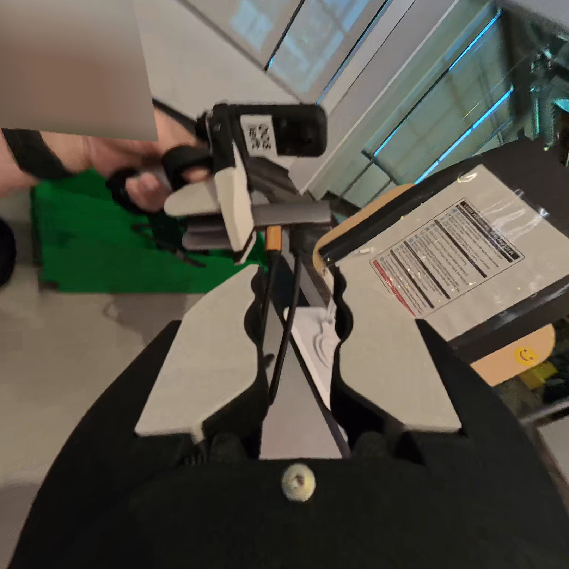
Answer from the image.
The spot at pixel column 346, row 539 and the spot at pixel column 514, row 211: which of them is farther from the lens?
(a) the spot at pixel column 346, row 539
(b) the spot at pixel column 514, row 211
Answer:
b
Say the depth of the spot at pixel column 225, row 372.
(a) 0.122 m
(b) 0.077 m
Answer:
b
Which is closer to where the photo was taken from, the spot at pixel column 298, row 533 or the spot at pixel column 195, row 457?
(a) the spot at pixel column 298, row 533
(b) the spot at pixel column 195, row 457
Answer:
a
